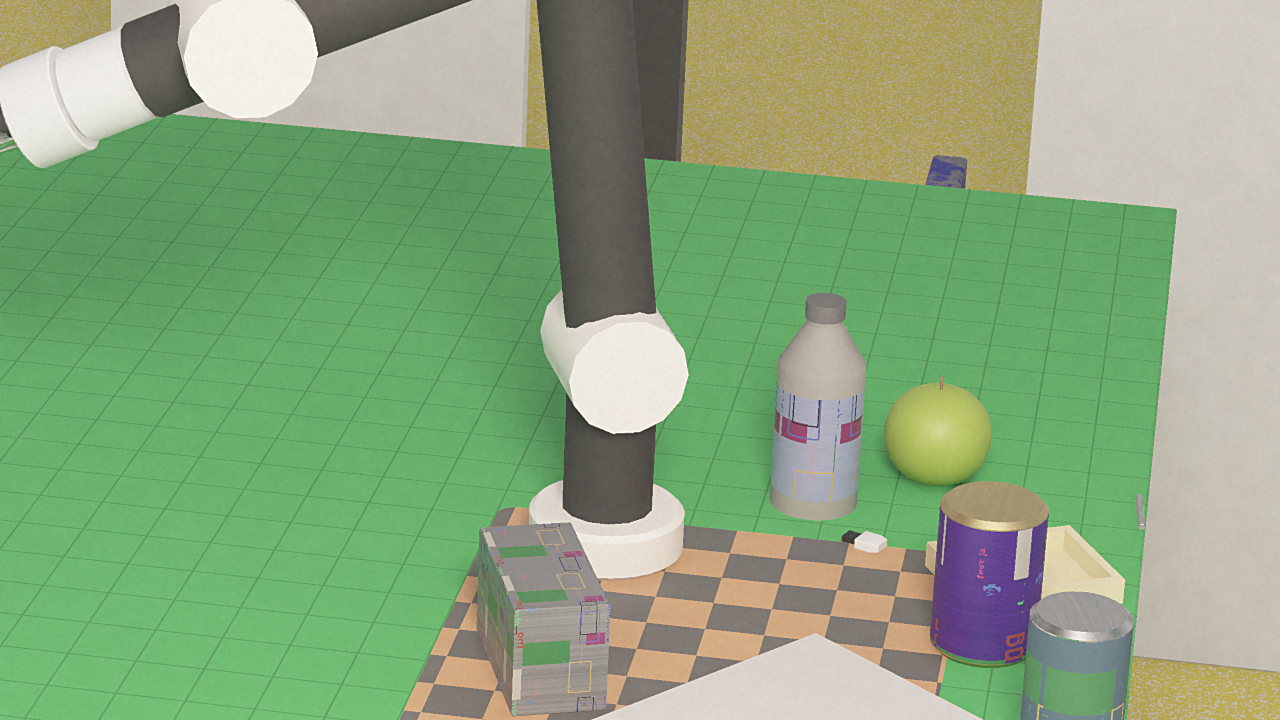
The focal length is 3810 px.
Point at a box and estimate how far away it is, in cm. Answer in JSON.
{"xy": [542, 619], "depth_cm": 248.9}
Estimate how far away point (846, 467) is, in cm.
280.5
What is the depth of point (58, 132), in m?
2.463
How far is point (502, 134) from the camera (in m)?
5.114
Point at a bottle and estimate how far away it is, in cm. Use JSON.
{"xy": [818, 416], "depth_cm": 278.1}
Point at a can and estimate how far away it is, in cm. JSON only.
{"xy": [987, 572], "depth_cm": 257.3}
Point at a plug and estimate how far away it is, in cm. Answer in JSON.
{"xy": [865, 541], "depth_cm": 276.6}
